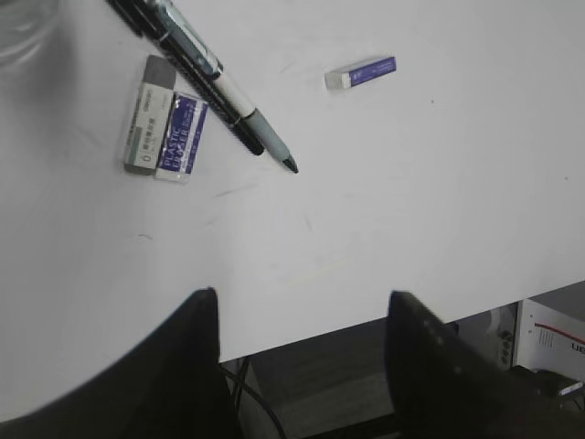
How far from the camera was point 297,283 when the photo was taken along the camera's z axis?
0.333 metres

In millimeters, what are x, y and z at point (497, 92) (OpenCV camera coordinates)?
(185, -99, 408)

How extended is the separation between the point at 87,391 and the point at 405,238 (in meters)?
0.337

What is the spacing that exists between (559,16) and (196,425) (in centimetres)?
49.2

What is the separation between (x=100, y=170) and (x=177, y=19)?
92mm

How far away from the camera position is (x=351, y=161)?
0.335 m

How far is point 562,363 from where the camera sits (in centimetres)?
140.9

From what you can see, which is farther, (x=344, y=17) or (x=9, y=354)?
(x=344, y=17)

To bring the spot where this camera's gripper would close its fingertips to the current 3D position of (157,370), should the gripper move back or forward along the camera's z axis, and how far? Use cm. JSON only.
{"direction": "back", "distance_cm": 4.0}

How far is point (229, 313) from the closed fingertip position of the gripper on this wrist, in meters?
0.197

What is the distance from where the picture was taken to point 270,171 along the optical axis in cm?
30.1

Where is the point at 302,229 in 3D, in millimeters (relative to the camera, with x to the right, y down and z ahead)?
(7, 19, 325)

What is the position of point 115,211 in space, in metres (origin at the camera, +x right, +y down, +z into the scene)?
(-0.099, 0.005, 0.253)

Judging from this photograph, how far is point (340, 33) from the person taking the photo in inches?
12.13

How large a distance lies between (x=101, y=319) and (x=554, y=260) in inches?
19.21

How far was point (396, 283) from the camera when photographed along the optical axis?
39.1cm

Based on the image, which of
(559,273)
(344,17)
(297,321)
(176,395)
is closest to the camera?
(176,395)

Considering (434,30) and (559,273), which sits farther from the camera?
(559,273)

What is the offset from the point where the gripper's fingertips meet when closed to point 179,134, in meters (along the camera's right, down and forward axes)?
(-0.066, -0.074, 0.133)

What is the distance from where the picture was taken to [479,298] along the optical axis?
46.0 centimetres

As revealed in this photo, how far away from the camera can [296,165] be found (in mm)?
306

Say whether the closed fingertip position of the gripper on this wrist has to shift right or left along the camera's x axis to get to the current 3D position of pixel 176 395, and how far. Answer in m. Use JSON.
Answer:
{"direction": "left", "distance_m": 0.024}

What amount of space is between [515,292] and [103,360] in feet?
1.374

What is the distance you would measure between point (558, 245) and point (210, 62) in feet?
1.509

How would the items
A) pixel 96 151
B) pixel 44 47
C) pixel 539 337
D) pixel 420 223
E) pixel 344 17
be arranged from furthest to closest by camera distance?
pixel 539 337 > pixel 420 223 > pixel 344 17 > pixel 96 151 > pixel 44 47

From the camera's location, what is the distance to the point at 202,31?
25.9cm

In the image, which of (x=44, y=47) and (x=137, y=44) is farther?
(x=137, y=44)
